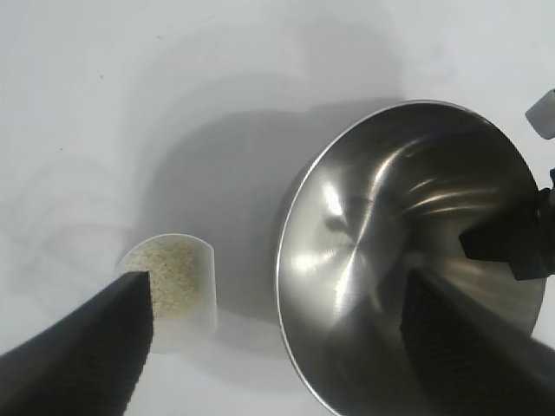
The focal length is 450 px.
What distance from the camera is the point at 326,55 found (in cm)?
39.6

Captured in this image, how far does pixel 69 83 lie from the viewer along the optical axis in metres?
0.335

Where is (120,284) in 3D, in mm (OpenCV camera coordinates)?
(-39, 21, 108)

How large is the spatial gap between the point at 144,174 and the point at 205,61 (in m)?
0.104

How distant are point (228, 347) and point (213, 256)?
0.075m

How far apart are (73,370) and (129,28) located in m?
0.324

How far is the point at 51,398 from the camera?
0.236 ft

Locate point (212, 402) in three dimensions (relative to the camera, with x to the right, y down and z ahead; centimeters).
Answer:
(-5.5, 16.3, 35.5)

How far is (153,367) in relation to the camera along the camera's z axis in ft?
1.127

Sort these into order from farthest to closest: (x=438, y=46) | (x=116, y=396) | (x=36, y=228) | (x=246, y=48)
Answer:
(x=438, y=46) → (x=246, y=48) → (x=36, y=228) → (x=116, y=396)

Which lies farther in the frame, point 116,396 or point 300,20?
point 300,20

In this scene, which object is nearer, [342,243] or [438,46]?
[342,243]

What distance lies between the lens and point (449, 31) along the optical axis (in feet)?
1.425

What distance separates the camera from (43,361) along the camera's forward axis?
7.7 centimetres

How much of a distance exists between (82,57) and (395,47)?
10.54 inches

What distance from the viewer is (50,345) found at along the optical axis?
3.25 inches

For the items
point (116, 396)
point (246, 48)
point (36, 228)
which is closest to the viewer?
point (116, 396)

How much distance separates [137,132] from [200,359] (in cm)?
18.5

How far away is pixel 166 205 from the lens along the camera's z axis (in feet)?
1.154

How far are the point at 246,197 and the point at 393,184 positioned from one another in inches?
4.69

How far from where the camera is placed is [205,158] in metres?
0.362

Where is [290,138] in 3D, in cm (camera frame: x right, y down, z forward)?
(0.6, -5.0, 38.4)

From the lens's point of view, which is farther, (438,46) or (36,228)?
(438,46)
